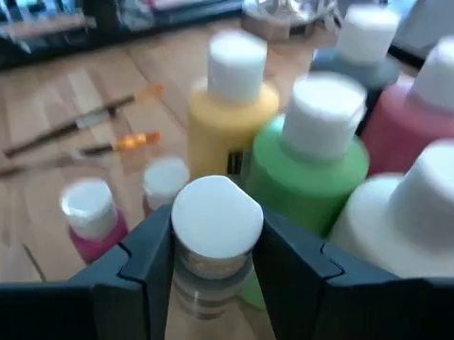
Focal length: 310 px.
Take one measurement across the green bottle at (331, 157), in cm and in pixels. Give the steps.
True span ≈ 4.7 cm
Edges: (274, 119), (364, 179)
Span in pixels = √((364 - 274)² + (179 - 119)²) = 108 px
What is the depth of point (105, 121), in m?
0.370
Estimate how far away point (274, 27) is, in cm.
48.4
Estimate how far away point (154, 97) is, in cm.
40.2
